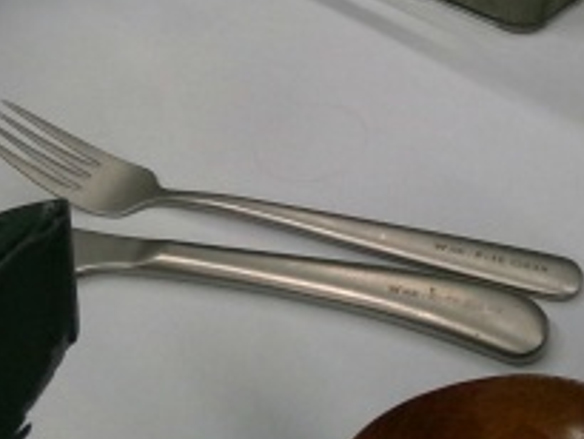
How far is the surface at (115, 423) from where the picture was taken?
157 millimeters
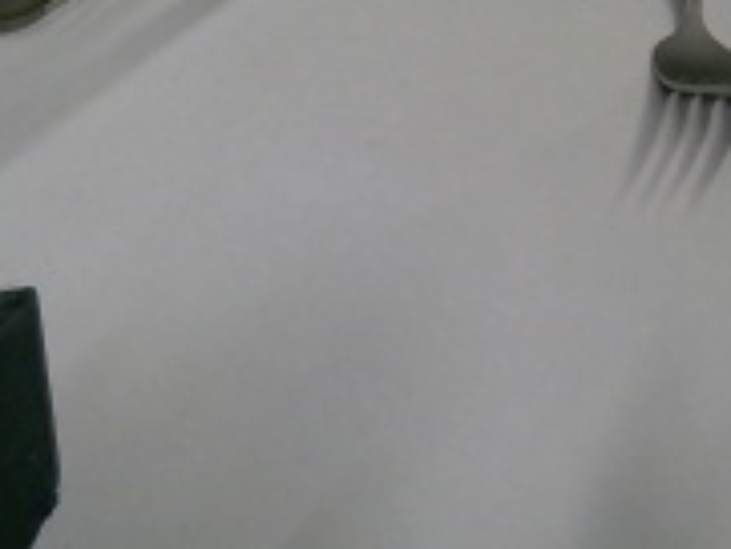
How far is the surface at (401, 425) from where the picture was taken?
147 millimeters
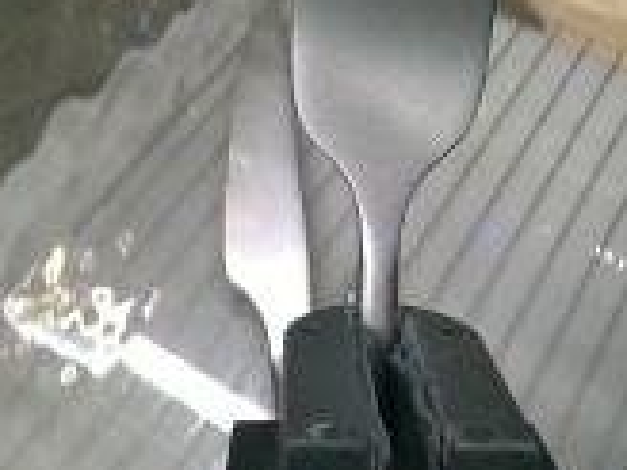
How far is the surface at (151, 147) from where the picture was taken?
230 millimeters
